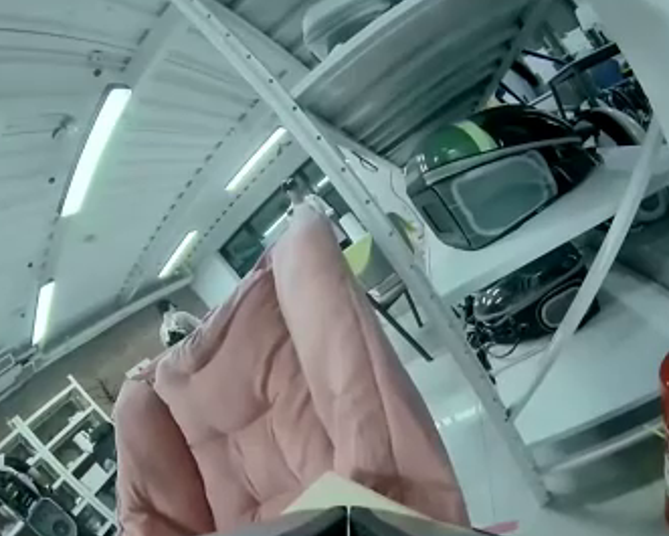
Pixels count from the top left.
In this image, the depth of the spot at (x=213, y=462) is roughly 0.50 meters.
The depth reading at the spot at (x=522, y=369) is 0.83 meters.
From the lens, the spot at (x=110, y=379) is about 4.10 meters away.
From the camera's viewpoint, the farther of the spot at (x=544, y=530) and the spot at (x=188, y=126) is the spot at (x=188, y=126).
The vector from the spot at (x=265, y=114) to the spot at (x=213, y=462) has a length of 4.44 meters.
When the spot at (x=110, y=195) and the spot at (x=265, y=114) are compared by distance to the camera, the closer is the spot at (x=110, y=195).
